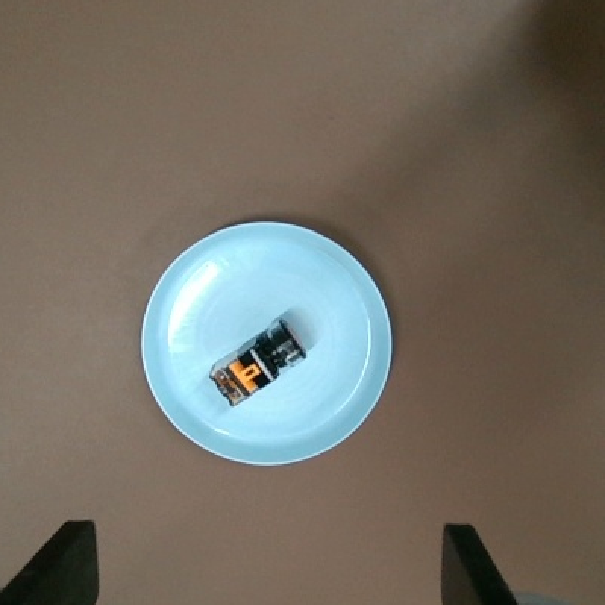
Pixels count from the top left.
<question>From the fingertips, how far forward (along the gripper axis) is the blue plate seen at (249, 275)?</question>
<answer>About 0.278 metres.</answer>
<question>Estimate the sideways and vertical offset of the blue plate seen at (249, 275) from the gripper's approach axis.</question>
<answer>Left 0.032 metres, up 0.082 metres.</answer>
